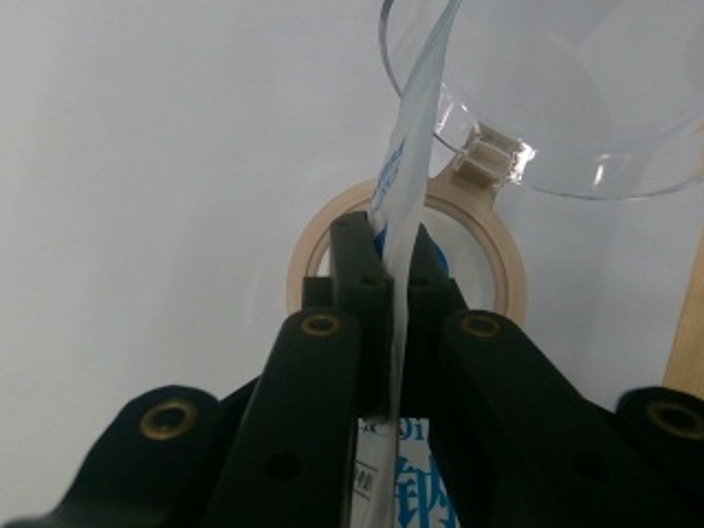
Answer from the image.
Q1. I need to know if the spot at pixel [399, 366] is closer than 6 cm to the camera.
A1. no

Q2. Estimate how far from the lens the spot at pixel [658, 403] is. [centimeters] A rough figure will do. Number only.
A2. 6

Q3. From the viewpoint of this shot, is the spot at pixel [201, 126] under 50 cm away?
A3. yes

